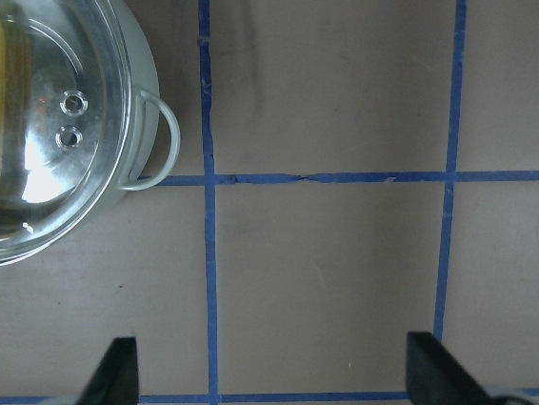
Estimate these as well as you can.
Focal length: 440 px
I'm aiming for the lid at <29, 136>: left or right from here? My answer: left.
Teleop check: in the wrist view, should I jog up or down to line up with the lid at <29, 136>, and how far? Should be 8 cm up.
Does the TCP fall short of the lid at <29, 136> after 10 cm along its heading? Yes
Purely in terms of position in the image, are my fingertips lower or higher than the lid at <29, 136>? The fingertips are lower in the image.
